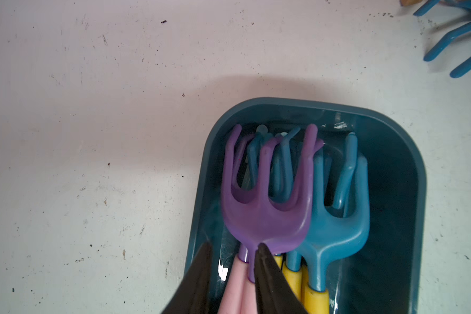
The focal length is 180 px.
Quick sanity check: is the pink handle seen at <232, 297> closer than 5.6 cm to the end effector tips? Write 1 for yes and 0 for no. 0
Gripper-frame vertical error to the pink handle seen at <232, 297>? down by 8.1 cm
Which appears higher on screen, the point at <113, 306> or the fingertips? the fingertips
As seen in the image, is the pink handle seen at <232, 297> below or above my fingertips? below
